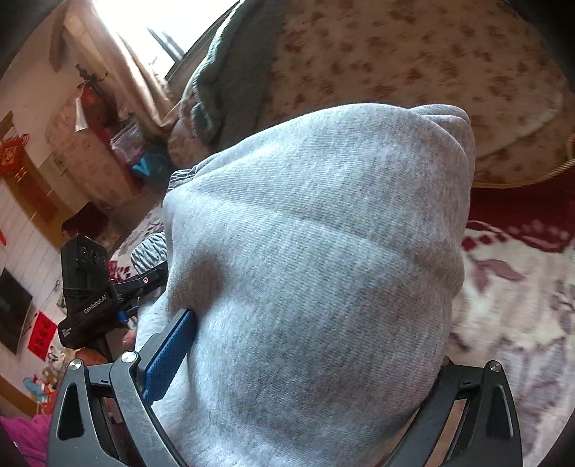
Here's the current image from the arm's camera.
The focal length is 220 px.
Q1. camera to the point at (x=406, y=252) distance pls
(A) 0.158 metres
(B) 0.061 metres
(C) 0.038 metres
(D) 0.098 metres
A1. B

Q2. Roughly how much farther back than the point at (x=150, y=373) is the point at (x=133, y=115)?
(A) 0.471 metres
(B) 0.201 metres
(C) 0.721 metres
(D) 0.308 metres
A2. C

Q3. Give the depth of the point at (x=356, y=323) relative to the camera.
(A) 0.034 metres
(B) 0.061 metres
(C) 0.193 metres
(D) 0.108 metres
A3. B

